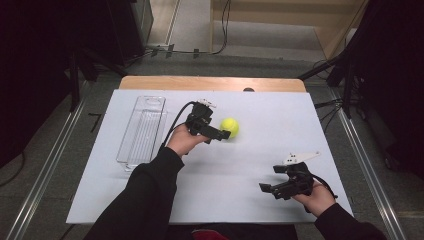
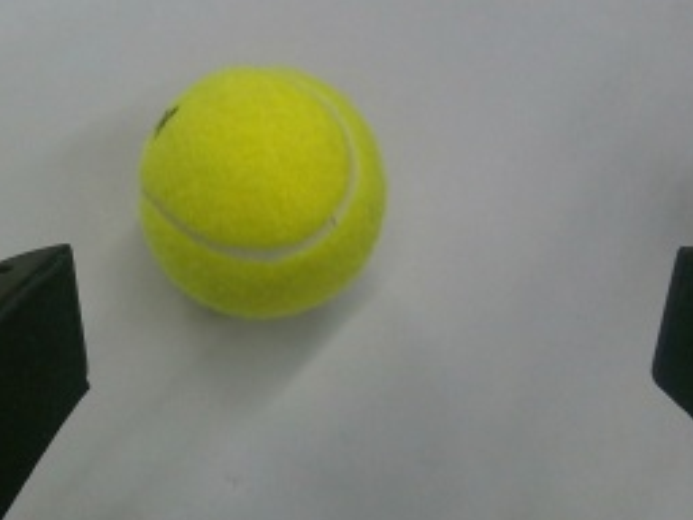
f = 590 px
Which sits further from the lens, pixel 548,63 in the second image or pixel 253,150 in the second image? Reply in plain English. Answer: pixel 548,63 in the second image
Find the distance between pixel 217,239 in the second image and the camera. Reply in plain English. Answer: It's roughly 13.1 centimeters from the lens.
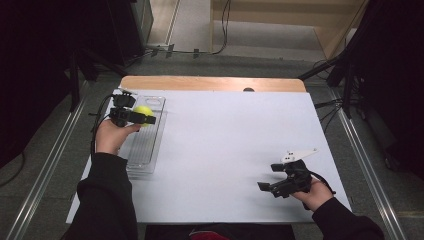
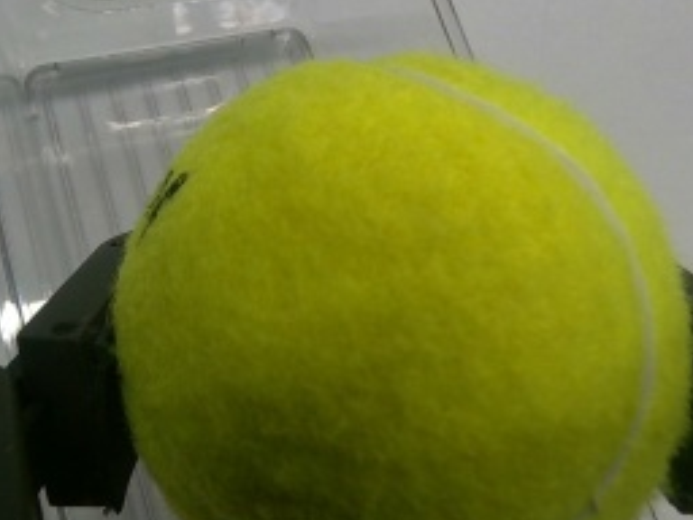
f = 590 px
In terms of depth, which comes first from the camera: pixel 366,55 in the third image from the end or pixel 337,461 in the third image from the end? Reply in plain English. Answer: Going with pixel 337,461 in the third image from the end.
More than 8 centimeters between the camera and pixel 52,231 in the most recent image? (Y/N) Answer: Y
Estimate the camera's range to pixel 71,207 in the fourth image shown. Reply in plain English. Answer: Around 17.2 centimeters.
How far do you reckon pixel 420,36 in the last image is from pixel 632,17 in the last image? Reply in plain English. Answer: Approximately 9.5 centimeters.
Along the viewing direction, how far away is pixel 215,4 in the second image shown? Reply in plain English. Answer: The depth is 22.7 centimeters.
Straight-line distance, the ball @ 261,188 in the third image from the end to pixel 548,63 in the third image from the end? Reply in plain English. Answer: Close to 20.3 centimeters.
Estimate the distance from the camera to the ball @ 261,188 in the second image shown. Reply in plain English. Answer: About 12.7 centimeters.
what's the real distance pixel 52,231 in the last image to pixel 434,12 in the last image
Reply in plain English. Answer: 15.7 centimeters
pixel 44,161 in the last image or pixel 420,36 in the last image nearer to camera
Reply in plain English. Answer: That would be pixel 44,161 in the last image.
